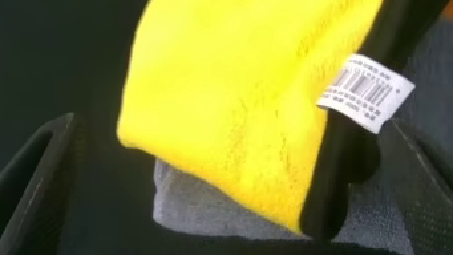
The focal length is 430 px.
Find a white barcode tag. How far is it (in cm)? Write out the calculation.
Position in the image: (367, 93)
Endpoints: (337, 77), (394, 111)
Size in pixels = √((394 - 337)² + (111 - 77)²) = 66 px
Physical size ≈ 2.4 cm
Depth = focal length × physical size / size in pixels = 430 × 2.4 / 66 = 15.6 cm
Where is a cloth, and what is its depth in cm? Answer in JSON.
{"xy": [195, 209], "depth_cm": 22.8}
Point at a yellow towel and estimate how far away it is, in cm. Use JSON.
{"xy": [254, 25], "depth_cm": 19.1}
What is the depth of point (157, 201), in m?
0.241
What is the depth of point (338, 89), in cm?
15.6
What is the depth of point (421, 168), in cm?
10.8
